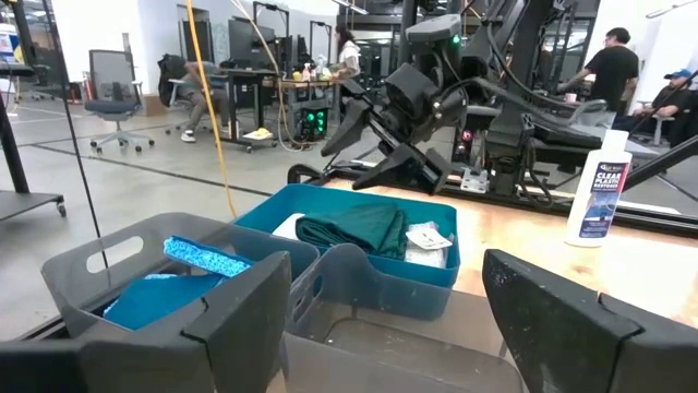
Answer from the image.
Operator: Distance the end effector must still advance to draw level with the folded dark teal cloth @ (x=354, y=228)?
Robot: Around 0.248 meters.
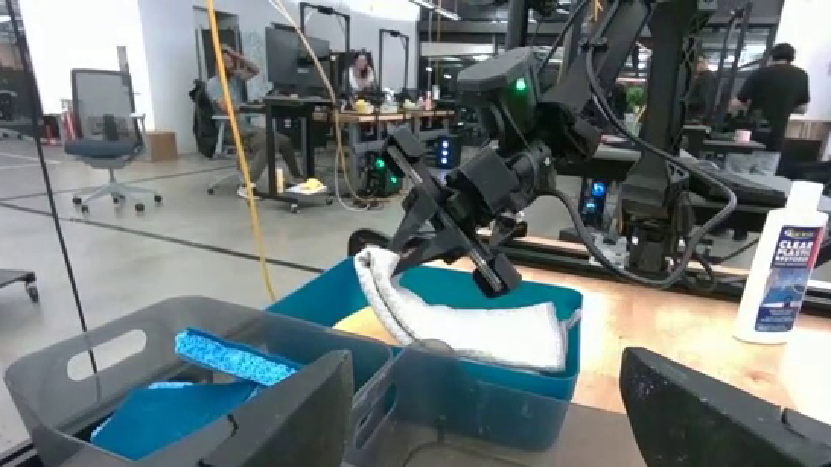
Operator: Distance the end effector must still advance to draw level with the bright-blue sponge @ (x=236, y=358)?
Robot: Around 0.166 meters.
